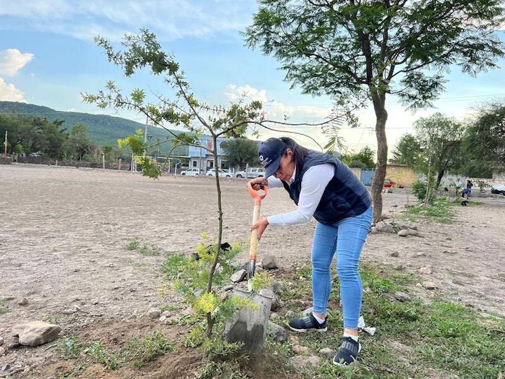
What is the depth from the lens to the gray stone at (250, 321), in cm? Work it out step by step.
Edge pixels: (256, 293), (243, 350)
True span across the view ≈ 35.7 cm
Span in pixels = √((256 − 243)² + (350 − 293)²) = 58 px
Focal length ≈ 380 px
Depth = focal length × true span ÷ span in pixels = 380 × 35.7 ÷ 58 = 233.9 cm
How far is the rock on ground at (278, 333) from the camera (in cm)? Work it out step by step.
Edge pixels: (267, 327), (287, 337)
True span across the view ≈ 16.2 cm
Span in pixels = √((287 − 267)² + (337 − 327)²) = 22 px
Depth = focal length × true span ÷ span in pixels = 380 × 16.2 ÷ 22 = 279.8 cm
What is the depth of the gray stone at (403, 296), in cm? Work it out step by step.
Edge pixels: (394, 295), (410, 298)
True span across the view ≈ 17.8 cm
Span in pixels = √((410 − 394)² + (298 − 295)²) = 16 px
Depth = focal length × true span ÷ span in pixels = 380 × 17.8 ÷ 16 = 422.8 cm
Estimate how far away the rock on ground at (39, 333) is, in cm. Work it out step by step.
Edge pixels: (18, 338), (60, 327)
True span across the view ≈ 30.0 cm
Span in pixels = √((60 − 18)² + (338 − 327)²) = 43 px
Depth = focal length × true span ÷ span in pixels = 380 × 30.0 ÷ 43 = 265.1 cm
